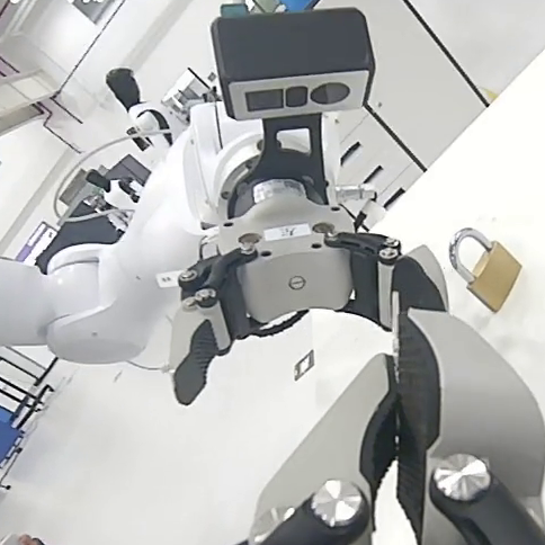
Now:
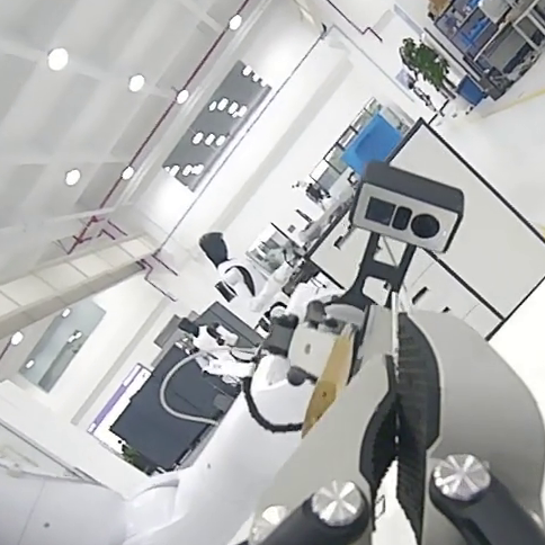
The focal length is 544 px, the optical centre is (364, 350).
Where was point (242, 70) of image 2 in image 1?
out of view
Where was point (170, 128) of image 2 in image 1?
out of view
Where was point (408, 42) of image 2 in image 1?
out of view
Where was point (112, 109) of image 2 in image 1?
out of view
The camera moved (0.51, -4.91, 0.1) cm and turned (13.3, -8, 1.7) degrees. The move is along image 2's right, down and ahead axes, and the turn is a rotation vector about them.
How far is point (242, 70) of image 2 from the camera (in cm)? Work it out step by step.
Same point in image 1: out of view, so can't triangulate
Depth by eye: about 577.7 cm
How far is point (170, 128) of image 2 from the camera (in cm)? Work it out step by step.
Same point in image 1: out of view, so can't triangulate
Depth by eye: about 582.8 cm
